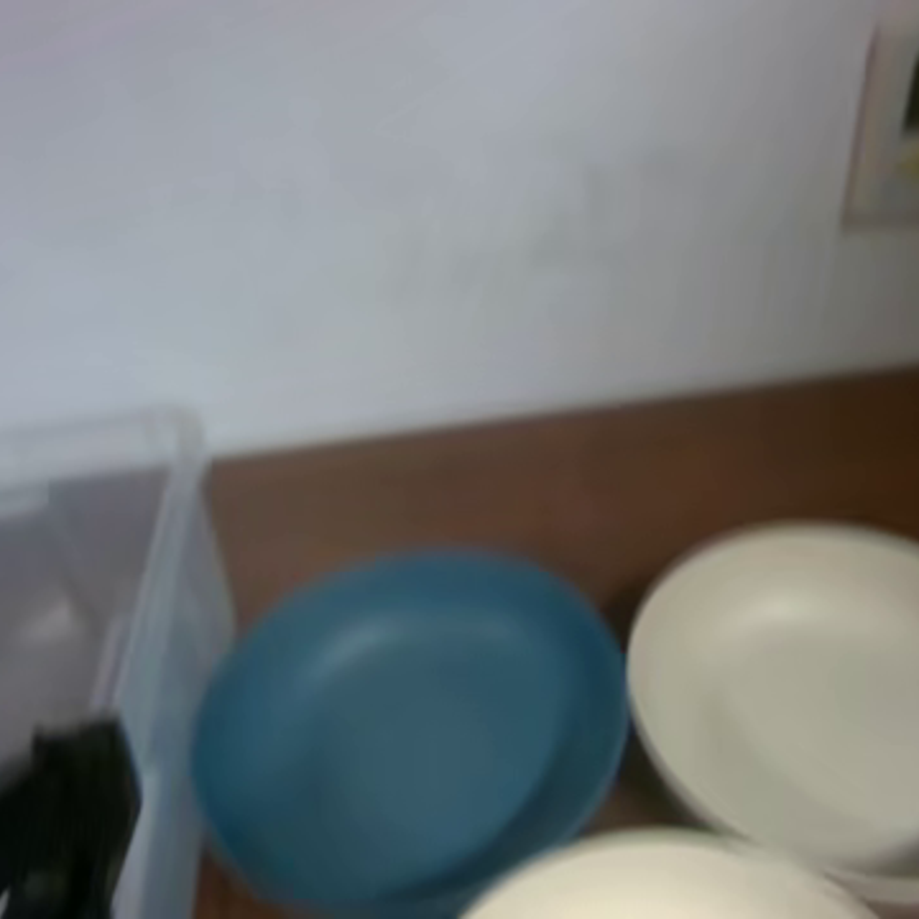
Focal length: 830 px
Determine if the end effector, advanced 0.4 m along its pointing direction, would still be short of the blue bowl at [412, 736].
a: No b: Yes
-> a
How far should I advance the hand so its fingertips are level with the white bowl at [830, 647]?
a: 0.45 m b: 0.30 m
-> b
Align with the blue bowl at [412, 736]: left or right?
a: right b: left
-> b
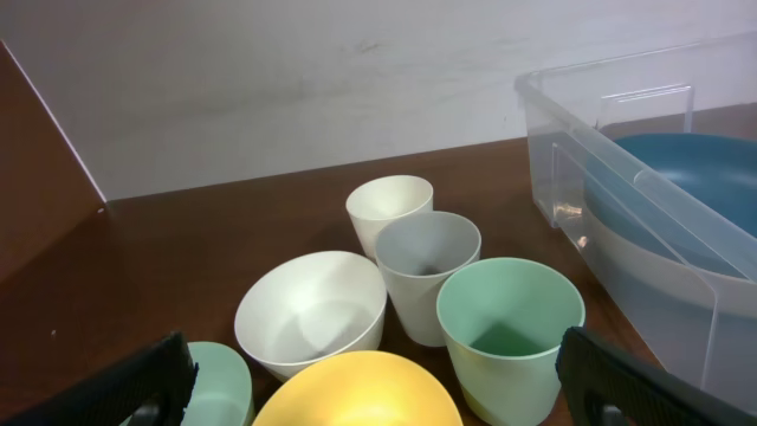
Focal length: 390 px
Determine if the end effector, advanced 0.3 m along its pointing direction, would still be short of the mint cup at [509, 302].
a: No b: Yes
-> a
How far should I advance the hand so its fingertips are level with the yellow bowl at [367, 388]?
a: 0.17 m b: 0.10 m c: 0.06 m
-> b
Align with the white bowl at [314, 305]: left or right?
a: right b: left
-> b
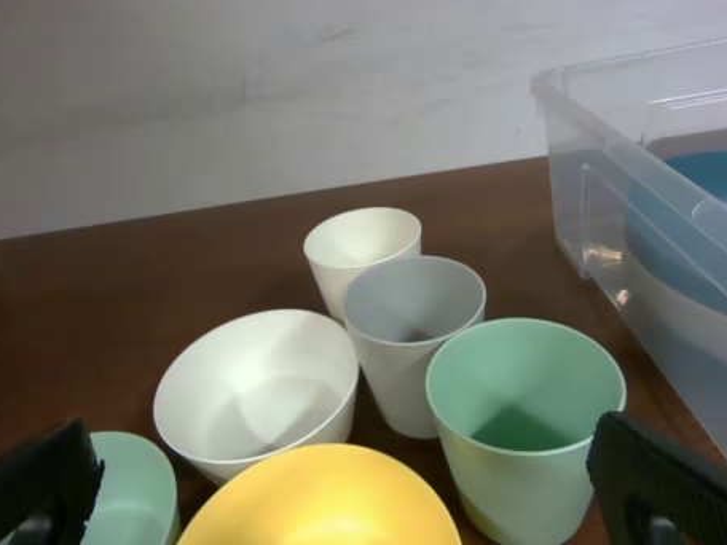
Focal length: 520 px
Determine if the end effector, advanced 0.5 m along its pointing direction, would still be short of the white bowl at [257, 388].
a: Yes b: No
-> b
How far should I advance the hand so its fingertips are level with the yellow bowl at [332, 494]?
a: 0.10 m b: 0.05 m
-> a
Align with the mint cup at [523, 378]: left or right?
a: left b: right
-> b
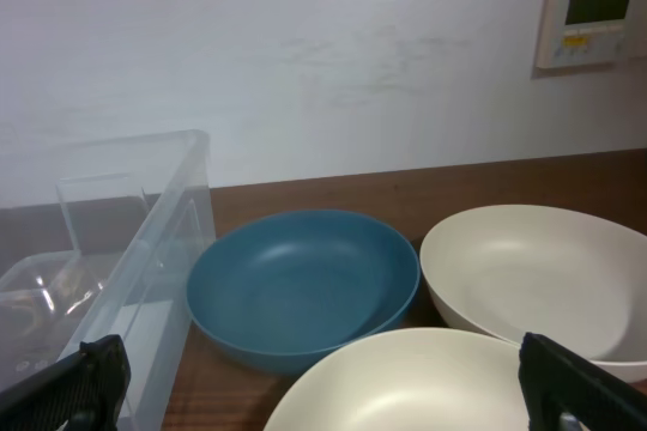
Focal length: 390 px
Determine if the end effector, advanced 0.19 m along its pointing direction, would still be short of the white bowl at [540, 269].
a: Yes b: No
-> a
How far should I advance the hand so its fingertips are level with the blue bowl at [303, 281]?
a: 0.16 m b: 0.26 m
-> b
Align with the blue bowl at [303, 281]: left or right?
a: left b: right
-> a
